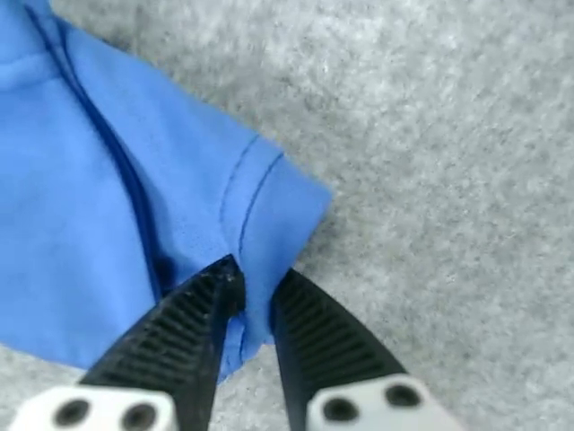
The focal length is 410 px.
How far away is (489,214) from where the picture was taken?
0.15m

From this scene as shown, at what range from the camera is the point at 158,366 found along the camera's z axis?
0.09 meters

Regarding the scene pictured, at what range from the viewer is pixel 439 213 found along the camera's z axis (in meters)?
0.14

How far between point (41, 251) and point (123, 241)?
2.7cm

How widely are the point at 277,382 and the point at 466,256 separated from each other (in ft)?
0.30

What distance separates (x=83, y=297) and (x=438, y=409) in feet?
0.37

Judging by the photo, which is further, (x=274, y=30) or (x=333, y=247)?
(x=333, y=247)

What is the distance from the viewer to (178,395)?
7.9 cm

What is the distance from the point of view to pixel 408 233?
14.7cm

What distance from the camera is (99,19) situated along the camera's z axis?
0.391ft

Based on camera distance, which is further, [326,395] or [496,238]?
[496,238]

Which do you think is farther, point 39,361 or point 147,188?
point 39,361

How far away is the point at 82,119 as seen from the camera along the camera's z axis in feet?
0.39

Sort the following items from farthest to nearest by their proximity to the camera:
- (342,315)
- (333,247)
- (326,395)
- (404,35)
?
1. (333,247)
2. (404,35)
3. (342,315)
4. (326,395)

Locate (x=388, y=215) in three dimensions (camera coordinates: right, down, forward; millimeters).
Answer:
(38, 2, 144)

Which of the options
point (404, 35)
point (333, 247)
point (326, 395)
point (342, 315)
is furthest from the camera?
point (333, 247)

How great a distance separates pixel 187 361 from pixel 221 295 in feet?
0.08

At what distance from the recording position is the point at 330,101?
0.13 metres

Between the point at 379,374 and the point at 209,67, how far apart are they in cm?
9.7

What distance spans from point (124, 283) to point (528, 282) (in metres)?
0.15

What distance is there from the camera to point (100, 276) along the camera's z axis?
0.441ft

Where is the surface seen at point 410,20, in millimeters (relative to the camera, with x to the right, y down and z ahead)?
(38, -57, 122)

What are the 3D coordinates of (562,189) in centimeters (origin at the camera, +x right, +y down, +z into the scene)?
(10.0, -0.8, 14.5)
